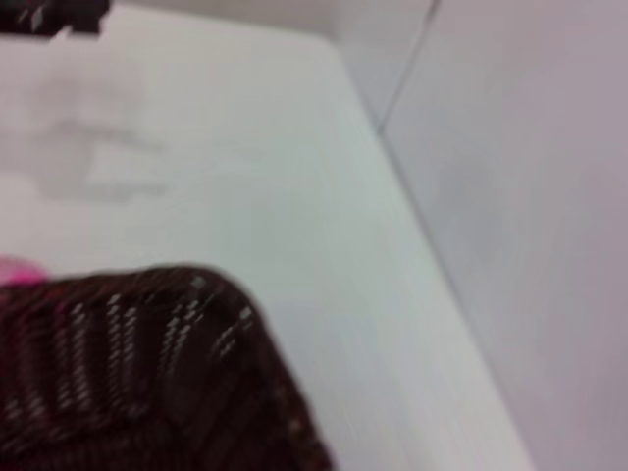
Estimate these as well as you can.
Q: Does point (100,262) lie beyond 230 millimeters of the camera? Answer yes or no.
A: Yes.
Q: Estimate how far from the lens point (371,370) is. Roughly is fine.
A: 423 millimeters.
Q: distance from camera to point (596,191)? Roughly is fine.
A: 361 millimeters.
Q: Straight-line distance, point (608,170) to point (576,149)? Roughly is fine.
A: 30 millimeters.
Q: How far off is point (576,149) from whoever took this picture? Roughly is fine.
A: 376 millimeters.
